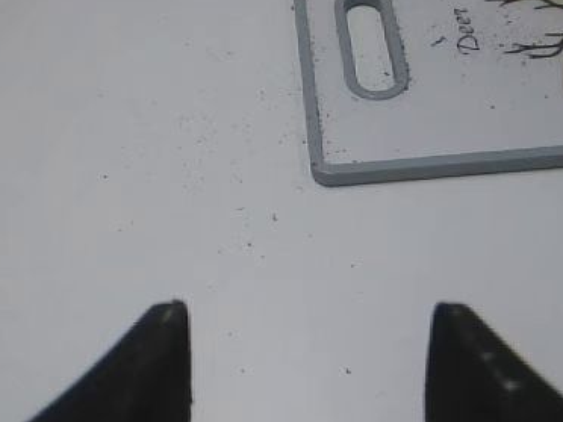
The actual distance between the spot at (x=345, y=8) and the spot at (x=35, y=18) is close to 22.1 cm.
The spot at (x=345, y=8) appears at a camera distance of 50.3 cm.
The spot at (x=105, y=41) and the spot at (x=495, y=218) are 28.7 cm apart.
